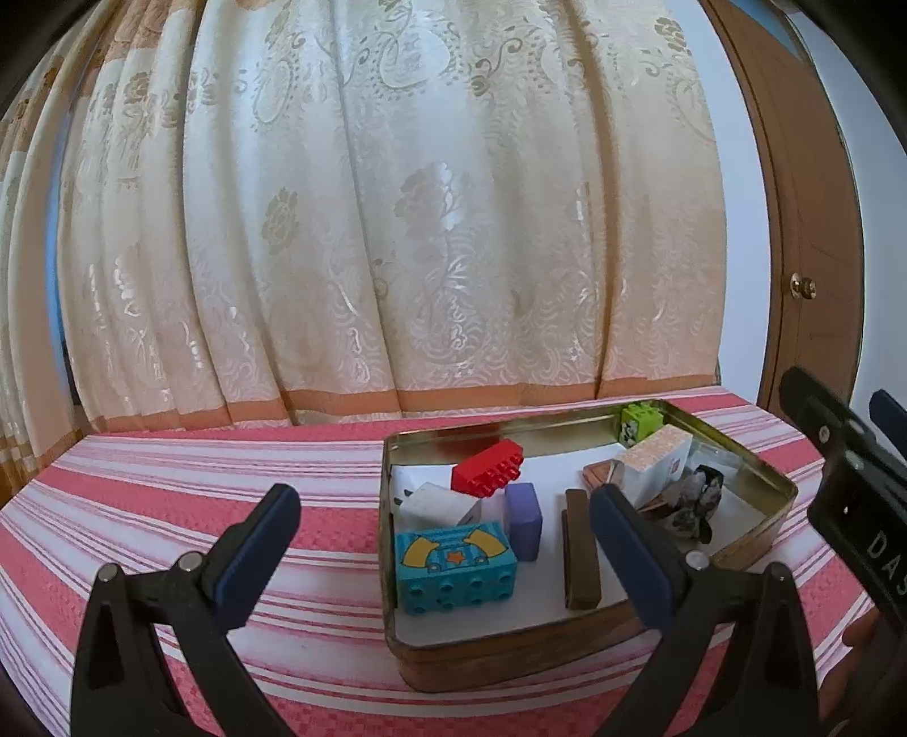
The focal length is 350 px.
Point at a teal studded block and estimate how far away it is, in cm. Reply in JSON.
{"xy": [457, 567], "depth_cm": 16.4}
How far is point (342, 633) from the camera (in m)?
0.157
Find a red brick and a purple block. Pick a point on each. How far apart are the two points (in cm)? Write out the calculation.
Red brick: at (488, 468), depth ≈ 25.7 cm
Purple block: at (523, 516), depth ≈ 18.8 cm
Difference in the image plane ≈ 1.9 cm
Depth difference = 25.7 − 18.8 = 6.9 cm
Distance = √(difference in the image plane² + depth difference²) = √(1.9² + 6.9²) = 7.2 cm
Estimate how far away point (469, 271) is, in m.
0.375
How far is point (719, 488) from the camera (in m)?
0.157
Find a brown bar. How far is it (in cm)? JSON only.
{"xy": [581, 556], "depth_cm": 17.2}
